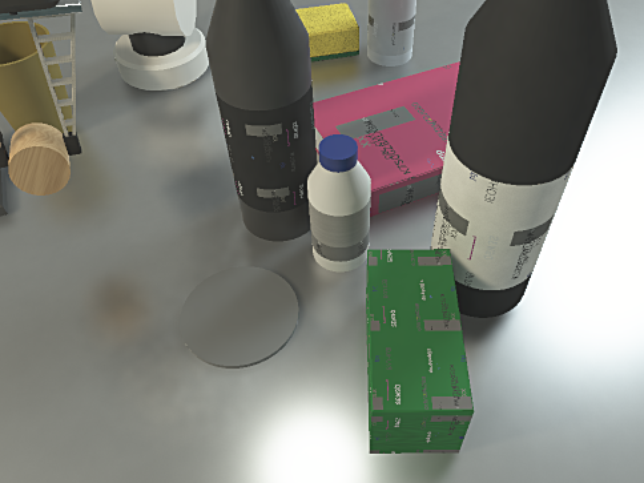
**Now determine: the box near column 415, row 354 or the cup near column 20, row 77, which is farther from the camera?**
cup

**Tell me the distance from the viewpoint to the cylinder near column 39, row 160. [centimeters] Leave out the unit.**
45.4

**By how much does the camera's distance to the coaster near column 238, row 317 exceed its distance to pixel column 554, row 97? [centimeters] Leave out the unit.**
17.6

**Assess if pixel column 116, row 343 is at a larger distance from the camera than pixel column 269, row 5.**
Yes

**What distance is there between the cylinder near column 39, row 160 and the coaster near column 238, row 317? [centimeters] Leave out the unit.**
19.5

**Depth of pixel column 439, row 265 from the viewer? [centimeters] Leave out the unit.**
43.1

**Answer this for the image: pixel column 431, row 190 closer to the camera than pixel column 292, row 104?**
No

